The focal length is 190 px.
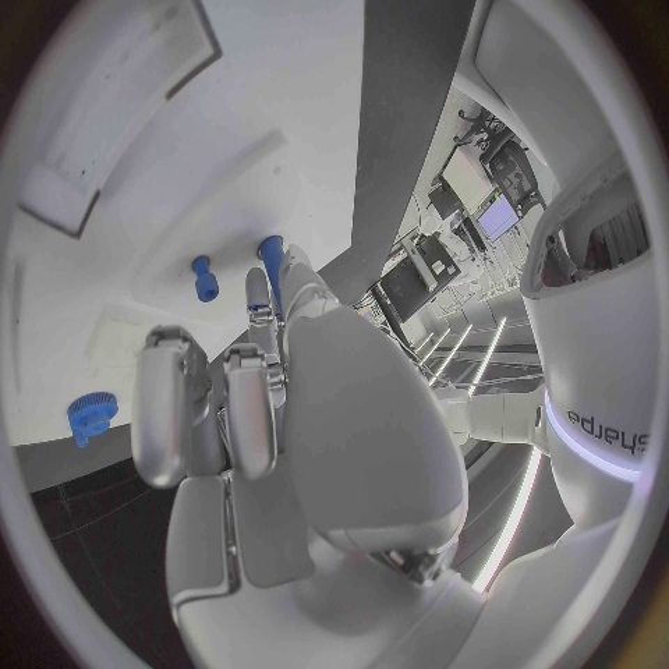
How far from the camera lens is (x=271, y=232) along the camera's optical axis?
0.122 m

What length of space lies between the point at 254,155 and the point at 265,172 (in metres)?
0.011

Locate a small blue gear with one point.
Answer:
(89,417)

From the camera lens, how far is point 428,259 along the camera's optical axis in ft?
4.007

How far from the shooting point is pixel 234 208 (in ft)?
0.284

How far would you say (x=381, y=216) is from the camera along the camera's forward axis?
0.730 ft

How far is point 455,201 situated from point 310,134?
2.640m

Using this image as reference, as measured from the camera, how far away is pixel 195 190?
0.210 ft

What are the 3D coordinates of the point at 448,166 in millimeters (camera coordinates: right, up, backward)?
(1327, 1486, -1507)

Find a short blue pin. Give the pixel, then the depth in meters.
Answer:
(205, 279), 0.093 meters

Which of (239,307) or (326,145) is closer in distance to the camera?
(326,145)

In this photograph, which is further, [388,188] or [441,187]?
[441,187]

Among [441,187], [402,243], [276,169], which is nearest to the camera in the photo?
[276,169]

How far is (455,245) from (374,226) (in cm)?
330.1

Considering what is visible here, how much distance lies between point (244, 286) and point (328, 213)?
0.089m

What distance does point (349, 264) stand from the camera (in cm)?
29.5

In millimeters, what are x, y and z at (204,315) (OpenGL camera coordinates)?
(-109, 13, -144)

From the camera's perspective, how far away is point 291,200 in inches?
4.36

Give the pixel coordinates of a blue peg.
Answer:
(272, 266)

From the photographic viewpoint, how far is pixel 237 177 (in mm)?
74
